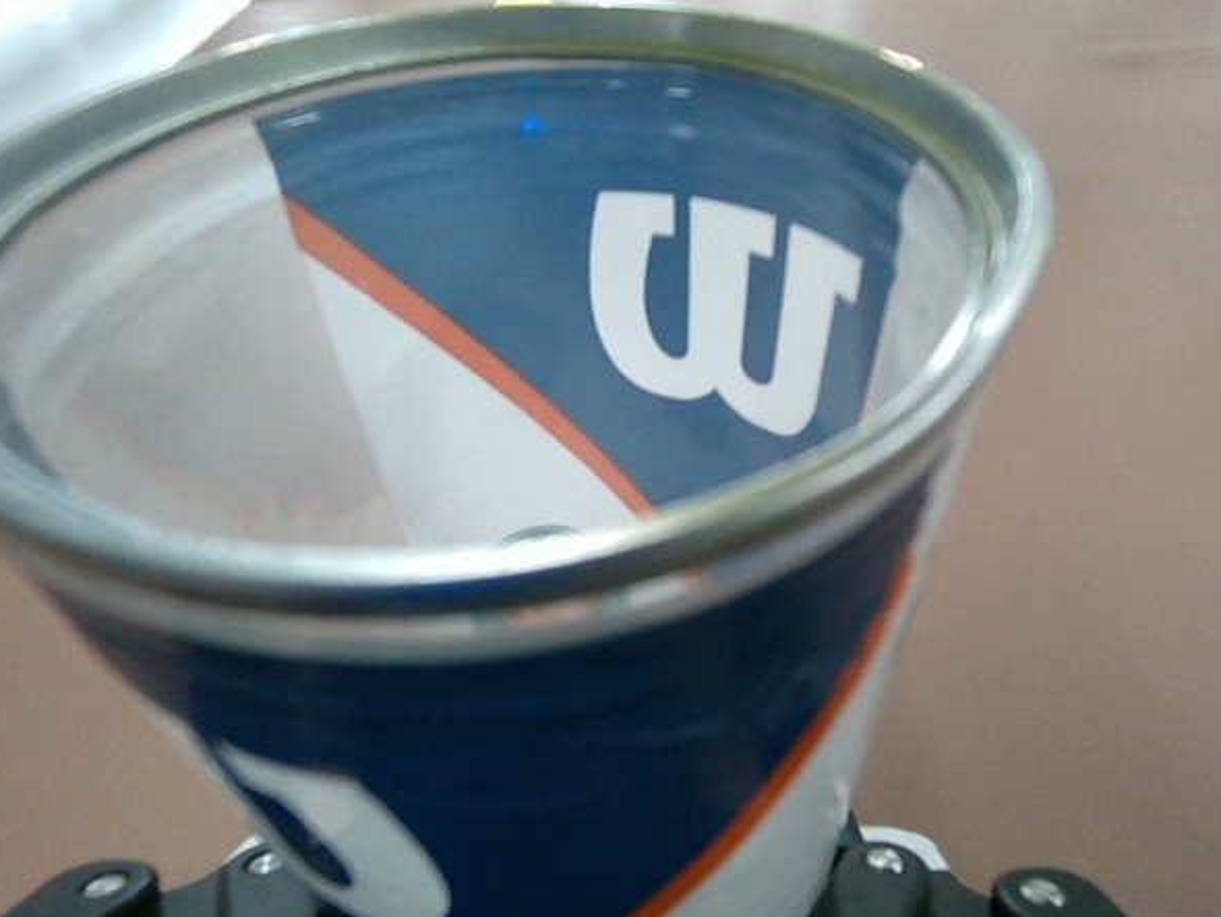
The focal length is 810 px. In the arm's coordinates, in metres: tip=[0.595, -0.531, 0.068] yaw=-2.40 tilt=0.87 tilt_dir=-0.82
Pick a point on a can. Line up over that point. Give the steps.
Can: pixel (483, 379)
Where the gripper would land: (626, 915)
Gap right in the image ≈ -0.023 m
Gap up in the image ≈ 0.061 m
Image right, in the arm's axes = (cos(yaw), sin(yaw)) = (cos(-2.40), sin(-2.40)) = (-0.737, -0.675)
Image up, in the arm's axes = (-sin(yaw), cos(yaw)) = (0.675, -0.737)
Move = gap right × image right + gap up × image up = -0.023 × (-0.737, -0.675) + 0.061 × (0.675, -0.737) = (0.058, -0.029) m
New position = tip + move = (0.595, -0.531) + (0.058, -0.029) = (0.653, -0.560) m
Distance to move = √(0.058² + (-0.029)²) = 0.065 m
Lined up before moving (within 0.02 m)? 0.065 ≥ 0.02, so no
